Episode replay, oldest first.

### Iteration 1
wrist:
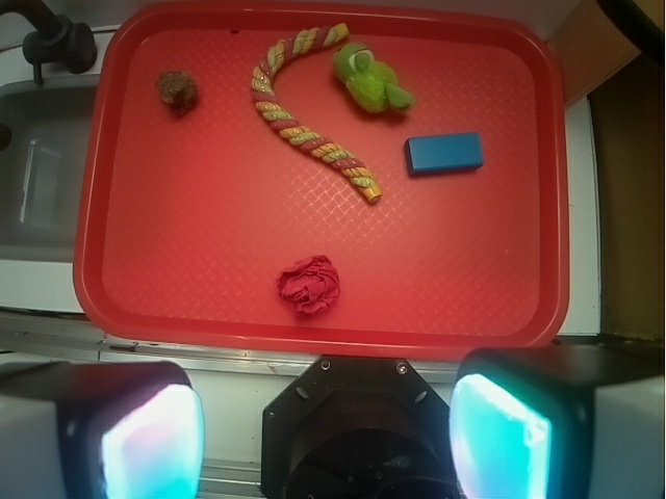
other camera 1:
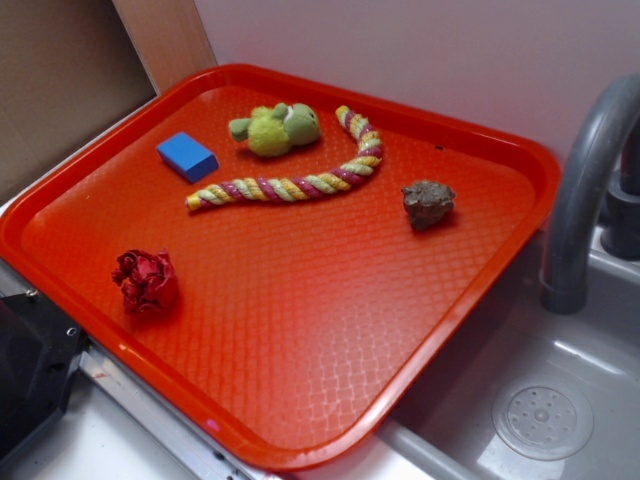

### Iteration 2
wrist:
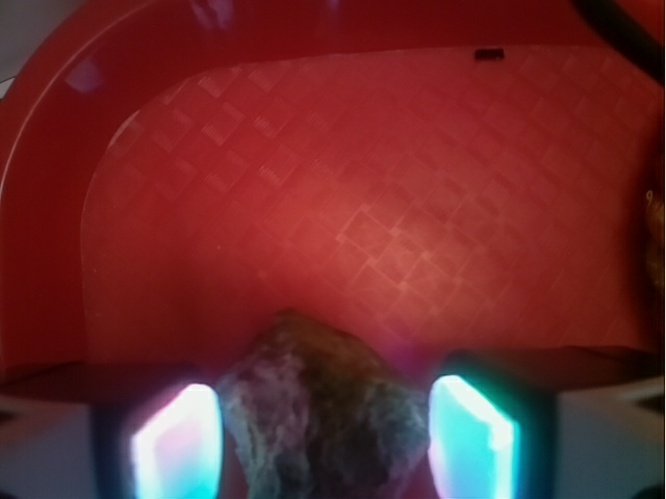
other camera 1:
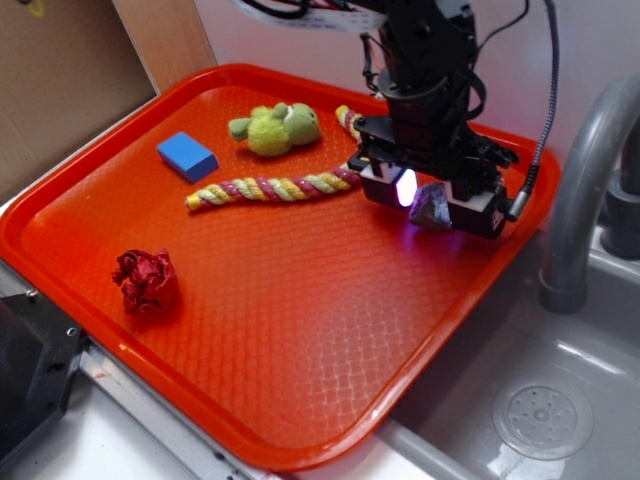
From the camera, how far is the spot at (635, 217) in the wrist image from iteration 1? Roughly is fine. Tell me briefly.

Roughly 260 millimetres.

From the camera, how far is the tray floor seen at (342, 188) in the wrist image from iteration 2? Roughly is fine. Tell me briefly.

78 millimetres from the camera.

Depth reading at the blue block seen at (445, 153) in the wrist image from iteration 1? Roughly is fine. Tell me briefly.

The depth is 279 millimetres.

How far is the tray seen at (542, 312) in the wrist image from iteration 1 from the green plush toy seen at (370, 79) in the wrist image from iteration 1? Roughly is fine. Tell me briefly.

About 238 millimetres apart.

